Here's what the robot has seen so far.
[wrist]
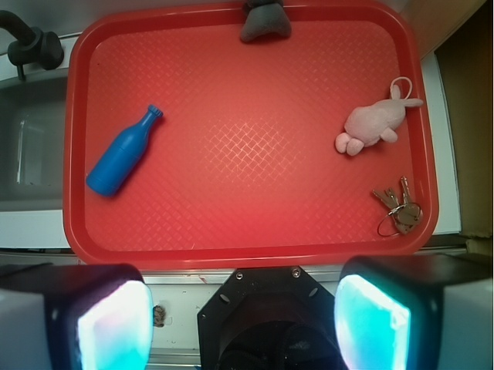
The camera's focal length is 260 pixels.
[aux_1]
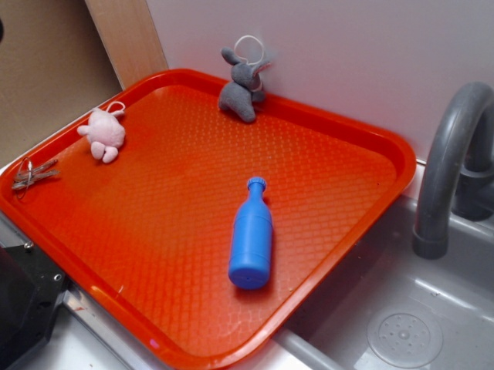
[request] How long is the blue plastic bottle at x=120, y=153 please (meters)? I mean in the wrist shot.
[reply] 0.11
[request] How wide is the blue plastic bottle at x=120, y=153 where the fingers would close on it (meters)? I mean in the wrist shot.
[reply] 0.03
